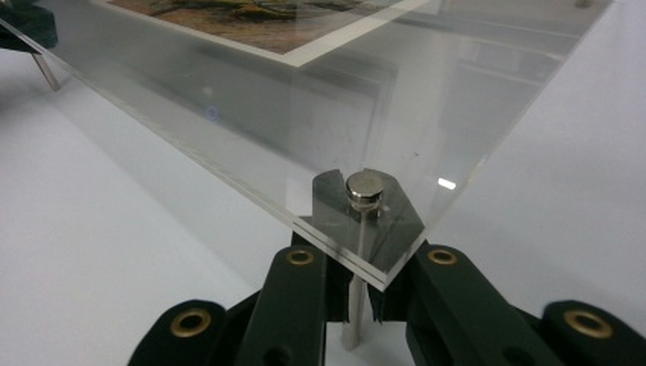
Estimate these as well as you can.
distance from camera to point [559, 229]? Round it. Tell me briefly.
0.12 m or so.
From the camera's point of view, which is nearer: point [198, 256] or point [473, 319]? Tell me briefly.
Point [473, 319], by the look of it.
Please report the distance between the lens and point [546, 206]. Round it. Tell me briefly.
I'd estimate 0.12 m.
Ranking point [572, 61] and point [20, 171] by distance from the camera, which comes out farther? Tell me briefly.
Point [20, 171] sits farther back.
Please report the distance between the lens and point [602, 176]. Round it. Tell me briefly.
0.13 m, roughly.
How distant is point [572, 61] from point [473, 319]? Round it. Tell me briefly.
~0.18 m
